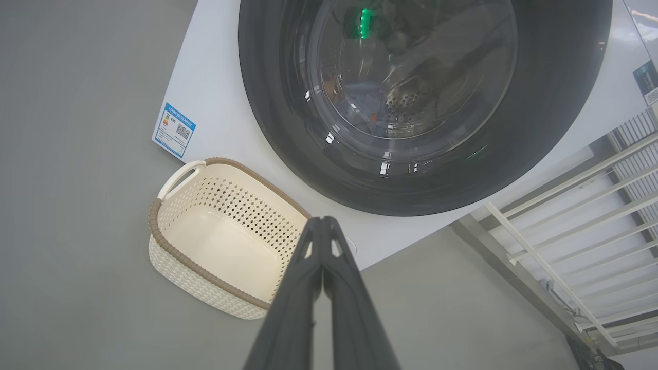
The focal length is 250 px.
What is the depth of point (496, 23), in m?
0.306
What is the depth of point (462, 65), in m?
0.353
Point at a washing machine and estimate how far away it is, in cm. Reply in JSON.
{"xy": [421, 140], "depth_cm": 42.4}
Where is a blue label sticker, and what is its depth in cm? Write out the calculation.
Pixel: (177, 127)
Edge pixels: (159, 123), (190, 138)
Apparent span = √((190 - 159)² + (138 - 123)²) = 34 px
Real span ≈ 7.1 cm
Depth = focal length · real span / apparent span = 250 · 7.1 / 34 = 52.2 cm
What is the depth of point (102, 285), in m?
0.350
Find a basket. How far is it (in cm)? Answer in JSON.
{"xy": [227, 224], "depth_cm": 54.0}
